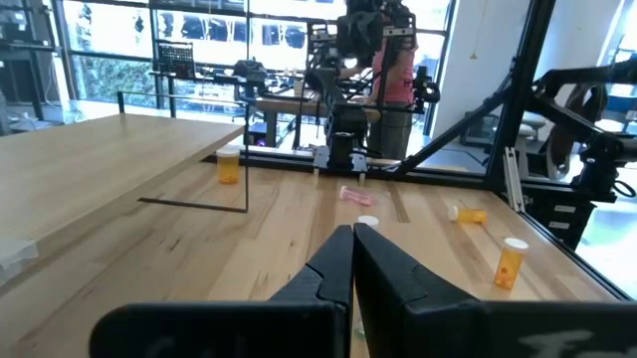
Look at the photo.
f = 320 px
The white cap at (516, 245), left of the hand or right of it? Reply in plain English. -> Easy: right.
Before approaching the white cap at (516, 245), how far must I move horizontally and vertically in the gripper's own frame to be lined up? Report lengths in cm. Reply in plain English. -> Move 22.2cm to the right and 14.7cm down.
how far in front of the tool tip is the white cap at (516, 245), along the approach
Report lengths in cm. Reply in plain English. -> Still 24.0cm.
